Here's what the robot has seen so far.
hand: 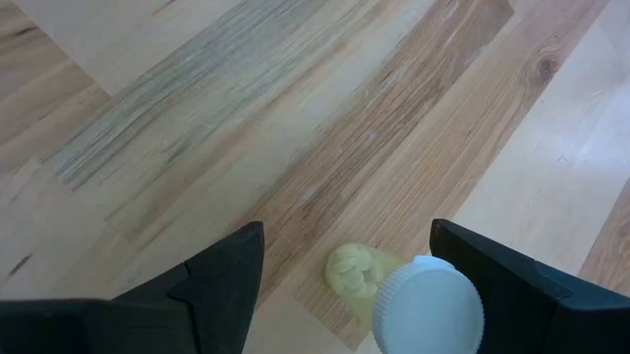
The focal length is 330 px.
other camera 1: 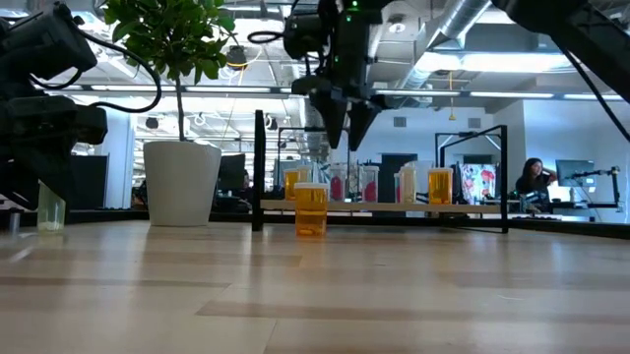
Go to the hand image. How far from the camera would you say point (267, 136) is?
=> approximately 0.127 metres
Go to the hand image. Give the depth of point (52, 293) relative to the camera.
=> approximately 0.100 metres
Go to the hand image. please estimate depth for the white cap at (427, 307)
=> approximately 0.065 metres
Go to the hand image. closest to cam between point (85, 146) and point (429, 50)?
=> point (85, 146)
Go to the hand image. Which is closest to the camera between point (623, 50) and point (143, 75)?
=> point (143, 75)
